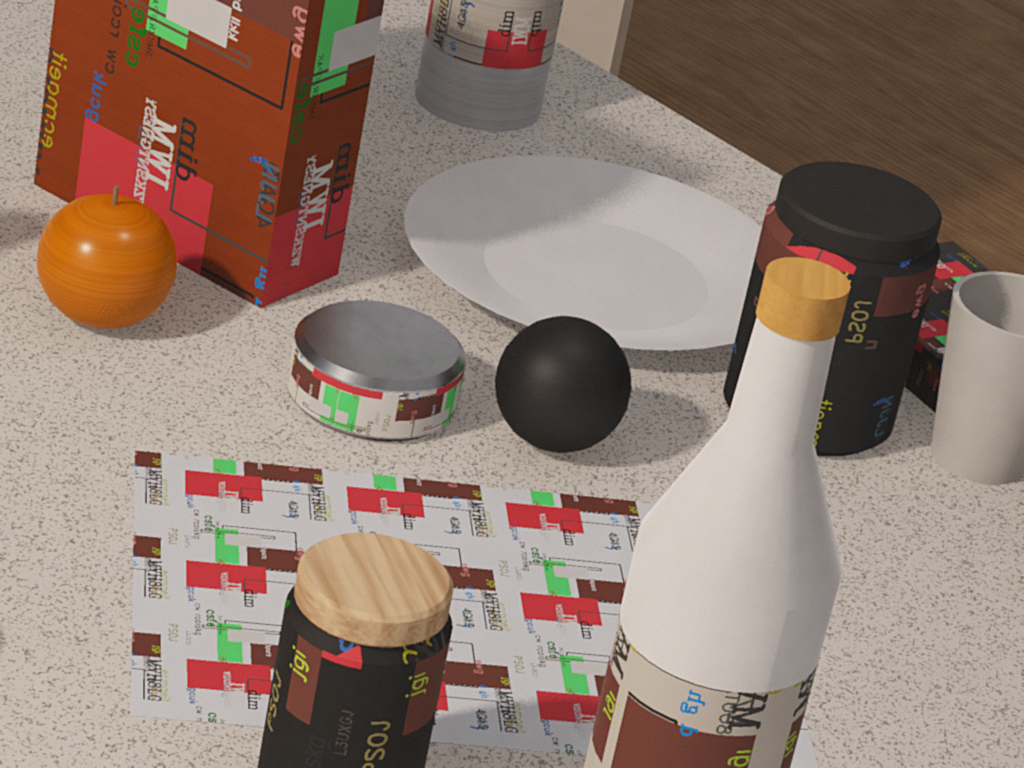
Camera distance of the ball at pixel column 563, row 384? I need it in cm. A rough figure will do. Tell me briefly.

Roughly 158 cm from the viewpoint.

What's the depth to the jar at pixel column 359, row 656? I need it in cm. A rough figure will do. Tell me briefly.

128 cm or so.

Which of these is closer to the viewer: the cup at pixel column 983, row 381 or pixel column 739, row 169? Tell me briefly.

The cup at pixel column 983, row 381, I think.

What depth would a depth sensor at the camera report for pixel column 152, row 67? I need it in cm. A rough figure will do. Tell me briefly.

About 168 cm from the camera.

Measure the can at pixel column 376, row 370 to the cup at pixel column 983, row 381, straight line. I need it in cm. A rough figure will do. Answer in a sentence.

I'd say 30 cm.

